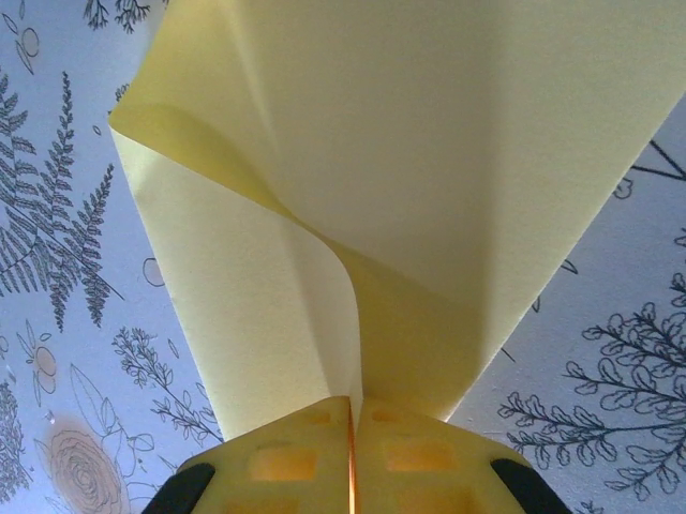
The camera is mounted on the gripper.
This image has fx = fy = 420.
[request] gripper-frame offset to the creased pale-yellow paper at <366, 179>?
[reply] 0.3 centimeters right, then 5.1 centimeters up, then 1.1 centimeters forward
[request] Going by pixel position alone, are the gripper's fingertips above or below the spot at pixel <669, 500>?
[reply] Above
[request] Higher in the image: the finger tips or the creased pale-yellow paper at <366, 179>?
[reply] The creased pale-yellow paper at <366, 179>
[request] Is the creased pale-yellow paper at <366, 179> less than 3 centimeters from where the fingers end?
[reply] No
